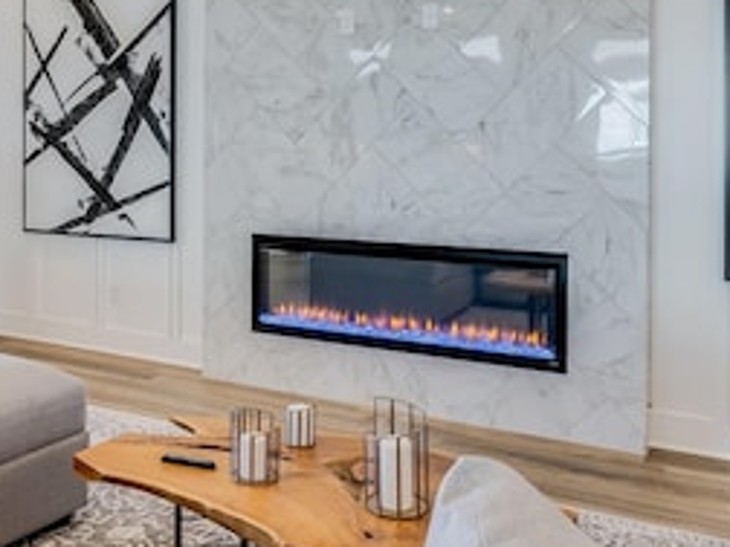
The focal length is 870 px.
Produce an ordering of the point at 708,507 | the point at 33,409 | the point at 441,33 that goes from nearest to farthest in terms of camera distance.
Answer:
the point at 33,409 < the point at 708,507 < the point at 441,33

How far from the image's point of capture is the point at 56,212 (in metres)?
4.96

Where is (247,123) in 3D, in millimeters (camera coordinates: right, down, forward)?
(-592, -756, 4221)

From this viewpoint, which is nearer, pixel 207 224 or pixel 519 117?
pixel 519 117

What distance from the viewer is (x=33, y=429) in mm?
2553

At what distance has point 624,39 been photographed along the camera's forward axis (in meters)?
3.49

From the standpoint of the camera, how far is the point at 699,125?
3.49m

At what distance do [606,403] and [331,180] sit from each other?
1493 mm

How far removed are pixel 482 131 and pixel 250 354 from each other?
1.59 meters

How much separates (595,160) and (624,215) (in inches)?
9.5

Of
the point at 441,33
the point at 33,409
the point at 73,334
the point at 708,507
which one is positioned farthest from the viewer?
the point at 73,334

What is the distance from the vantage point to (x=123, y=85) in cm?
460

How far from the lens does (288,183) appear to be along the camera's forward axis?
4.17m

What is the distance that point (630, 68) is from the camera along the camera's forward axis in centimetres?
350

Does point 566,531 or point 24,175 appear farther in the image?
point 24,175

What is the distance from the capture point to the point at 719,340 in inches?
141

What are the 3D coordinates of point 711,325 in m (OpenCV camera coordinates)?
(1.30, 0.17, 3.58)

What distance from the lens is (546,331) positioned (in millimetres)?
3692

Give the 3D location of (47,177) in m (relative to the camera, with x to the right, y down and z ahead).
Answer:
(-1.89, -0.57, 4.95)

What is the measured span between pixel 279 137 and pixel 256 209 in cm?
38

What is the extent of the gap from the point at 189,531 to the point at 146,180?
235 centimetres

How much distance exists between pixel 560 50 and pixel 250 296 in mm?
1845
